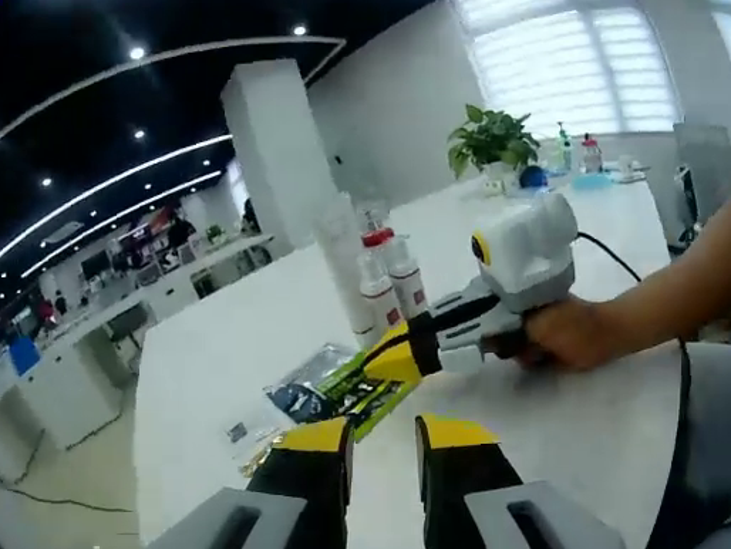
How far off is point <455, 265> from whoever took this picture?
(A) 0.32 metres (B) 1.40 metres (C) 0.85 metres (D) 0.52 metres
(D)

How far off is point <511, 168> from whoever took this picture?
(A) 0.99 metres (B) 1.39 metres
(A)

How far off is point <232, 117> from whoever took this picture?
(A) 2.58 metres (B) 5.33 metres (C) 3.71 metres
(A)

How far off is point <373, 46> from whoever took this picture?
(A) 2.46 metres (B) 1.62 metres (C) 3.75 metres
(A)

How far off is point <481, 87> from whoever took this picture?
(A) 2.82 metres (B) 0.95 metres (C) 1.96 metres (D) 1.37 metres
(C)

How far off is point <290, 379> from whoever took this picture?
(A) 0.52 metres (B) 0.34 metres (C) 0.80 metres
(B)

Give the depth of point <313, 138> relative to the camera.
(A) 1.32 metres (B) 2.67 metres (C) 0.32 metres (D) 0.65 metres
(B)

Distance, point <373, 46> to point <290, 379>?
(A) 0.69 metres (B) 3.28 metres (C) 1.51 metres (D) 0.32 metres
(B)

